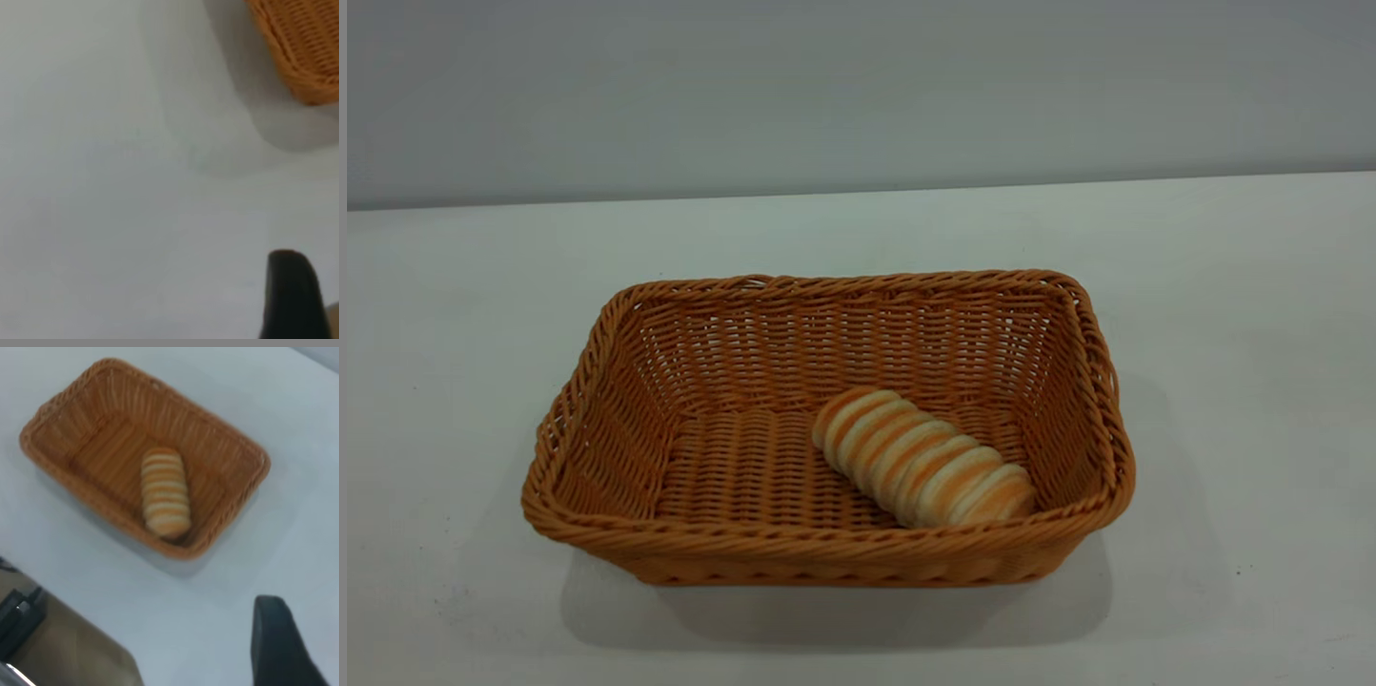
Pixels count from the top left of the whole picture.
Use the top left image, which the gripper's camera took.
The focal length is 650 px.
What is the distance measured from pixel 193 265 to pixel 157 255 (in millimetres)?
27

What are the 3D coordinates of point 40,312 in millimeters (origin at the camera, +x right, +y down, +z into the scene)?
(-89, 99, 459)

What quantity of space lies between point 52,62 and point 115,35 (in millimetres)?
60

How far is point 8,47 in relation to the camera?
56.2 cm

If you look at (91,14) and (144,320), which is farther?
(91,14)

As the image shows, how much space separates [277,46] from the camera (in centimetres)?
46.6

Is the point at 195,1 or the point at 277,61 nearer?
the point at 277,61

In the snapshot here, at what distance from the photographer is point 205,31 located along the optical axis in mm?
567

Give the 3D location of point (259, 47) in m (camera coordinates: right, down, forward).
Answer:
(0.078, -0.107, 0.561)

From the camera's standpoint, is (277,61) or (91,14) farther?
(91,14)

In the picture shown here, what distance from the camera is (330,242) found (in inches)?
18.98

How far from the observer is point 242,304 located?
1.512ft

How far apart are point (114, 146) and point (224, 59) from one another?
125mm

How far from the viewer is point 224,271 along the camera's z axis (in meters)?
0.472

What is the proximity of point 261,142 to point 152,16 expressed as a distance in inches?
6.10

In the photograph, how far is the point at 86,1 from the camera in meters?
0.582

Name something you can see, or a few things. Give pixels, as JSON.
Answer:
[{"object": "basket", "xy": [306, 68]}]

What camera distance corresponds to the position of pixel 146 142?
0.519 metres
